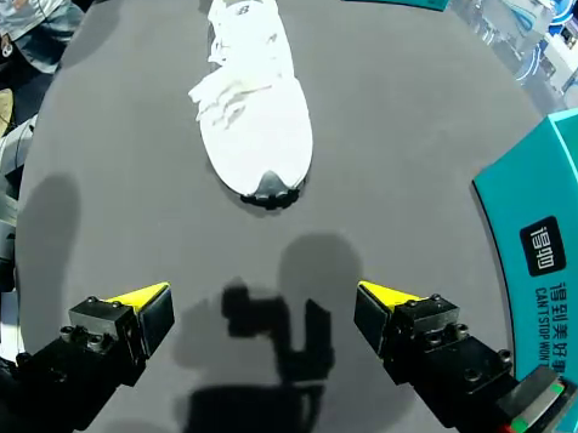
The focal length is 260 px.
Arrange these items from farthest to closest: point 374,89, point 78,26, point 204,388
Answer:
point 78,26, point 374,89, point 204,388

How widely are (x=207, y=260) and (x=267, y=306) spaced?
0.223 ft

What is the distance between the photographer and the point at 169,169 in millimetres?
245

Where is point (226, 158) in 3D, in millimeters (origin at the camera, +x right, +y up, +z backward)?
(-52, 48, -205)

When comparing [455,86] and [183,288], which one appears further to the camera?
[455,86]

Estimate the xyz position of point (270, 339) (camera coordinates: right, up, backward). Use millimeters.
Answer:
(-14, -106, -204)

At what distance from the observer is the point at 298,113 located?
7.91 inches

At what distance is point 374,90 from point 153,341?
1.105 feet

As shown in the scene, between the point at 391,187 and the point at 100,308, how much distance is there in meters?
0.26

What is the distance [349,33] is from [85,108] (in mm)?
428

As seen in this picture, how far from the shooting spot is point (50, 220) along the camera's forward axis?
8.55 inches

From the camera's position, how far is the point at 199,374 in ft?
0.62

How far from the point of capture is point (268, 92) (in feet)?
0.65

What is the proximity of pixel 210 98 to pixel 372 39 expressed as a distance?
11.88 inches

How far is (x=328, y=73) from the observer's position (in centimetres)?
29.4

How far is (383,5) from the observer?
1.221 feet

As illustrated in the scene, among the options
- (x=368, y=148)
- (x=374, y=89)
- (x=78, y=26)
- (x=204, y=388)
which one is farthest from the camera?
(x=78, y=26)

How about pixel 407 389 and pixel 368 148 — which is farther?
pixel 368 148

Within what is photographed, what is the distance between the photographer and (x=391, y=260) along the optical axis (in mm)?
229

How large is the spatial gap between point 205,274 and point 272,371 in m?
0.11

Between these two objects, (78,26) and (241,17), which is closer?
(241,17)

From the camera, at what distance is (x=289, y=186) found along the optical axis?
19.9 centimetres

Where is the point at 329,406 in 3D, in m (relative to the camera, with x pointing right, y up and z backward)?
(0.042, -0.175, -0.186)
